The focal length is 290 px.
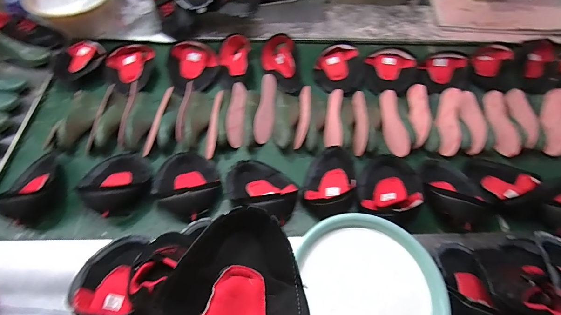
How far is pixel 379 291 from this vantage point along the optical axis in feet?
2.063

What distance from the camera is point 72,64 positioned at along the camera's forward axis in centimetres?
98.3

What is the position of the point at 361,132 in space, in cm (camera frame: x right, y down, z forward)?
(24.3, -7.4, 87.5)

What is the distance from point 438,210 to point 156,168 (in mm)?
759

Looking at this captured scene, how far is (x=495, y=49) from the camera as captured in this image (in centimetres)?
104.8

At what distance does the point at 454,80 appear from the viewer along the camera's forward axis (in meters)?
1.019

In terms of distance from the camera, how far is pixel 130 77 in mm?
1009

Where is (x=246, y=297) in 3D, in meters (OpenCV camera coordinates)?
(-0.040, 0.164, 0.342)

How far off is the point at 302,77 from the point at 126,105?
568 millimetres

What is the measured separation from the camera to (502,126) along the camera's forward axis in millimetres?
896

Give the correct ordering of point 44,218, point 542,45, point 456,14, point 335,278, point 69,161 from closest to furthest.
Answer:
point 335,278 → point 44,218 → point 69,161 → point 542,45 → point 456,14

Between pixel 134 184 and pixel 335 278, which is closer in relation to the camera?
pixel 335 278

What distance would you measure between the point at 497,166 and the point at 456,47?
0.487 m

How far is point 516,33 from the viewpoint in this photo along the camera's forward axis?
3.630 feet

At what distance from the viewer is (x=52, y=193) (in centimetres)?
74.6

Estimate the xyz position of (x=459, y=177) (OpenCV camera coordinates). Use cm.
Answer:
(49.1, 5.6, 80.2)

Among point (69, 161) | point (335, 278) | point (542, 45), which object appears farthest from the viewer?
point (542, 45)

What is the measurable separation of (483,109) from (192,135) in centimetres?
93.2

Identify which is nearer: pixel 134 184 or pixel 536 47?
pixel 134 184

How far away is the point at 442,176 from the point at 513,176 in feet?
0.661

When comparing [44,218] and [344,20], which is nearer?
[44,218]

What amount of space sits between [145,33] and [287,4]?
21.77 inches

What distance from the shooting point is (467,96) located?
0.914 meters
